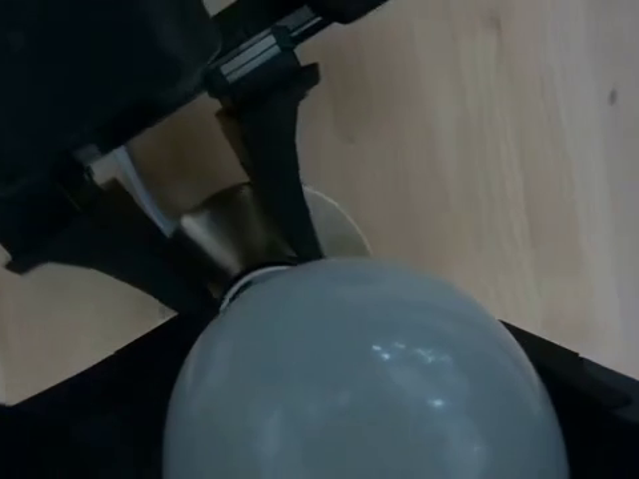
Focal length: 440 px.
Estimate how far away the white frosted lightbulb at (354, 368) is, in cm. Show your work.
Physical size ≈ 5.8 cm
Endpoints: (183, 368), (534, 368)
Size in the image = 534 - 183 = 351 px
Distance from the camera = focal length * physical size / size in the image = 440 * 5.8 / 351 = 7.3 cm
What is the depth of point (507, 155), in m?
0.210
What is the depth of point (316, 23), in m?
0.123
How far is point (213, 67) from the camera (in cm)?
12.6
